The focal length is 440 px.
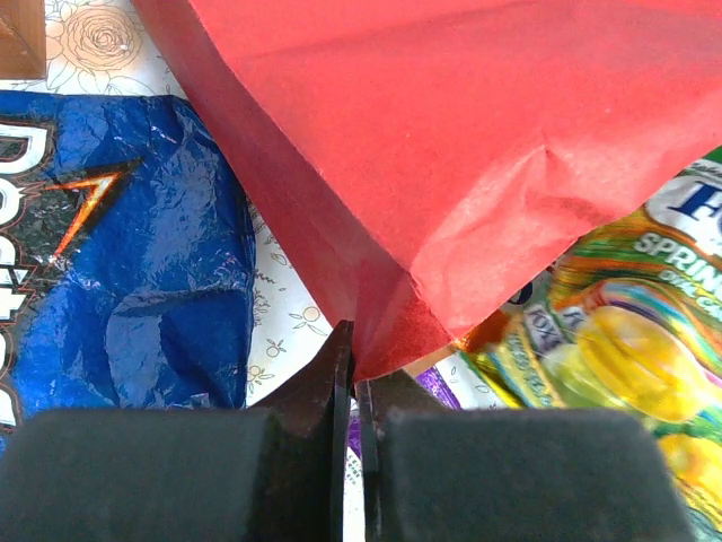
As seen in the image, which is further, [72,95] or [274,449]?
[72,95]

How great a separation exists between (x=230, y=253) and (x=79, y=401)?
89 mm

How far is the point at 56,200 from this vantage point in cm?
19.2

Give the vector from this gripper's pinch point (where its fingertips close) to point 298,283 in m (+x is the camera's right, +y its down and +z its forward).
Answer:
(-0.031, -0.015, 0.083)

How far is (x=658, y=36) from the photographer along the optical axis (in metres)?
0.09

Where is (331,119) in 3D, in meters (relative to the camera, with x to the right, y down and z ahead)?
(-0.007, -0.032, 0.088)

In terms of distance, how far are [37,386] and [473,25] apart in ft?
0.65

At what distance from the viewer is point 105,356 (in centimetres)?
18.3

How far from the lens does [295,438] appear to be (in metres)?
0.04

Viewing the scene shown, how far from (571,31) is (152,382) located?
19.0 cm

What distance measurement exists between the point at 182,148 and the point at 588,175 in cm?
20.5

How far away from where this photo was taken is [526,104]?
0.08 metres

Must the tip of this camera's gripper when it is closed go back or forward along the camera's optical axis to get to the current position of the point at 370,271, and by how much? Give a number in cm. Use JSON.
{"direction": "back", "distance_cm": 6.4}

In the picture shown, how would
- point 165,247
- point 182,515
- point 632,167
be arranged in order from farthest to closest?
point 165,247
point 632,167
point 182,515

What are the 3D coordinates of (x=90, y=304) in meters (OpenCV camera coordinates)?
(-0.119, 0.011, 0.189)

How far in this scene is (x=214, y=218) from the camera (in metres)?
0.22

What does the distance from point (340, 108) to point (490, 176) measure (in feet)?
0.11

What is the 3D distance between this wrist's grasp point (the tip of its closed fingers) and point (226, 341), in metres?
0.08

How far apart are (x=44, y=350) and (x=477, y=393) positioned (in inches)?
8.15

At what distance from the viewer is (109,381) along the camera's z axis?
181 mm

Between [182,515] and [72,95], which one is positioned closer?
[182,515]

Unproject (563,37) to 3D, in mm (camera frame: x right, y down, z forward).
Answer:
(42, -51, 92)

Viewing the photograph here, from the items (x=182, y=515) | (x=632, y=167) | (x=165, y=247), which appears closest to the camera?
(x=182, y=515)

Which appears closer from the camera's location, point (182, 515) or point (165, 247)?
point (182, 515)

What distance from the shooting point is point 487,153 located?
0.08m

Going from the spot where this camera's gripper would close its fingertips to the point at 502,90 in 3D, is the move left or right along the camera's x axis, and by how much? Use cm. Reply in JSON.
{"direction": "right", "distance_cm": 3.0}

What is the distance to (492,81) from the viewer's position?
0.09 metres
